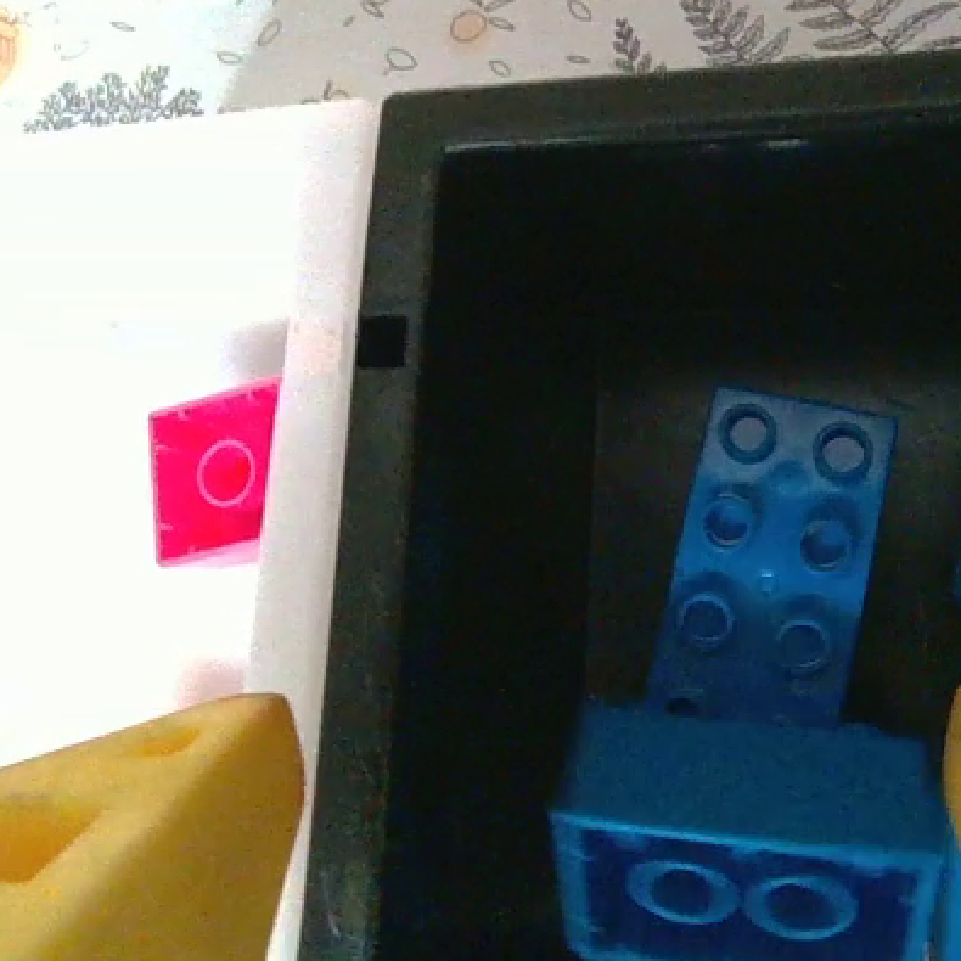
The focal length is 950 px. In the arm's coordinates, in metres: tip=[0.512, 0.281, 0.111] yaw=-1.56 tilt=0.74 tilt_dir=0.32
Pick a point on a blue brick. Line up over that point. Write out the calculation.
Blue brick: at (752, 864)
Going straight down, the gripper lands at: (729, 692)
Error right in the image ≈ 0.007 m
Error up in the image ≈ -0.018 m
Image right, in the arm's axes = (cos(yaw), sin(yaw)) = (cos(-1.56), sin(-1.56)) = (0.011, -1.000)
Image up, in the arm's axes = (-sin(yaw), cos(yaw)) = (1.000, 0.011)
Move = error right × image right + error up × image up = 0.007 × (0.011, -1.000) + (-0.018) × (1.000, 0.011) = (-0.018, -0.007) m
Goal = tip + move = (0.512, 0.281) + (-0.018, -0.007) = (0.494, 0.274) m
Distance to move = √((-0.018)² + (-0.007)²) = 0.019 m
Already lined up (within 0.02 m)? 0.019 < 0.02, so yes
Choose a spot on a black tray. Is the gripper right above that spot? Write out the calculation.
Black tray: at (400, 524)
Going straight down, the gripper lands at: (729, 692)
Error right in the image ≈ -0.030 m
Error up in the image ≈ 0.023 m
Image right, in the arm's axes = (cos(yaw), sin(yaw)) = (cos(-1.56), sin(-1.56)) = (0.011, -1.000)
Image up, in the arm's axes = (-sin(yaw), cos(yaw)) = (1.000, 0.011)
Move = error right × image right + error up × image up = -0.030 × (0.011, -1.000) + 0.023 × (1.000, 0.011) = (0.023, 0.030) m
Goal = tip + move = (0.512, 0.281) + (0.023, 0.030) = (0.535, 0.311) m
Distance to move = √(0.023² + 0.030²) = 0.038 m
Lined up (within 0.02 m)? 0.038 ≥ 0.02, so no
